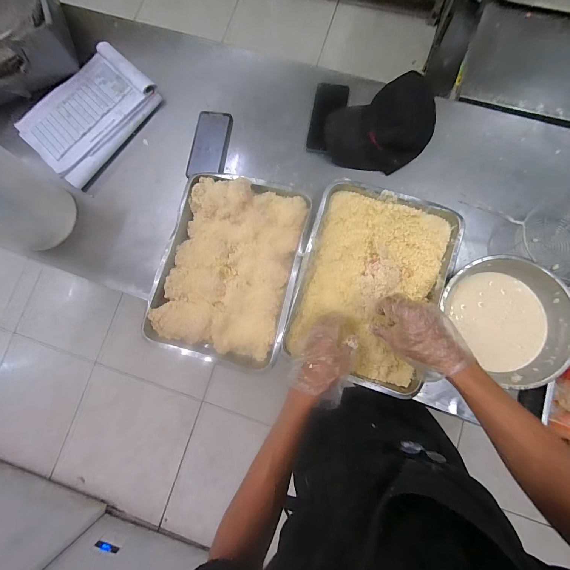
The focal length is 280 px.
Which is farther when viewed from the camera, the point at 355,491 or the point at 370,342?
the point at 370,342

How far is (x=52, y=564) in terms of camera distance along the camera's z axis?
1.082 m

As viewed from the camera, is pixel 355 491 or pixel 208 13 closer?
pixel 355 491

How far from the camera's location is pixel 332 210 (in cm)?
60.1

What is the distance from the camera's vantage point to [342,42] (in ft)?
6.071

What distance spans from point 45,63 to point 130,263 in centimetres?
53.3

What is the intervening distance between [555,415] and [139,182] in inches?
39.22

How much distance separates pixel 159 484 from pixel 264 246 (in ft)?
5.362

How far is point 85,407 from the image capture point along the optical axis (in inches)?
60.53

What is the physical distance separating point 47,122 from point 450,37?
1.877m

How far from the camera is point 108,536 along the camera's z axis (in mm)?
1246

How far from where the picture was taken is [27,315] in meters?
1.650

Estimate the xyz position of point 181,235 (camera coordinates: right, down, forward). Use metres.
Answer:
(-0.220, -0.104, 0.606)

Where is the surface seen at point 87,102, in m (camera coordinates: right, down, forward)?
(-0.492, -0.453, 0.718)

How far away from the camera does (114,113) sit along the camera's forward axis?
69.5 centimetres

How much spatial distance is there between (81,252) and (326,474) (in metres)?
0.704

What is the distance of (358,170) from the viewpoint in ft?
2.091

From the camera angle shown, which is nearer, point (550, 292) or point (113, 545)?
point (550, 292)

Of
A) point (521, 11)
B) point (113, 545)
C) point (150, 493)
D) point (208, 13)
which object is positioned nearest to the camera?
point (521, 11)

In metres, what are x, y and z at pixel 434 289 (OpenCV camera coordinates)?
(0.294, 0.010, 0.552)

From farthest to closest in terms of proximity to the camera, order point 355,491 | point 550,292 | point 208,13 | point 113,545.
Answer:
1. point 208,13
2. point 113,545
3. point 550,292
4. point 355,491

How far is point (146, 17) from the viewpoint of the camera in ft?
5.098

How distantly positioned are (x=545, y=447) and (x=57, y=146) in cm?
106.2
